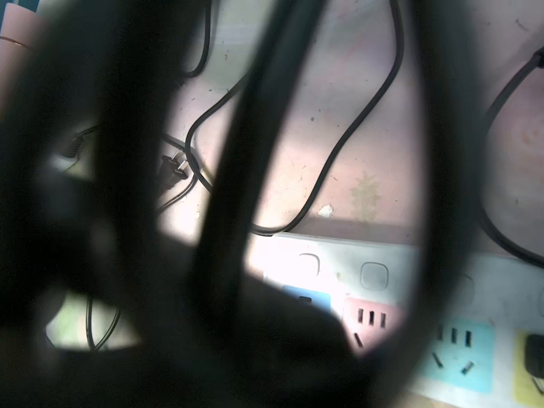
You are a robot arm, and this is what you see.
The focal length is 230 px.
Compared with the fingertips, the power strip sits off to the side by 12 cm to the right.
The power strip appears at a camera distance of 12 cm.
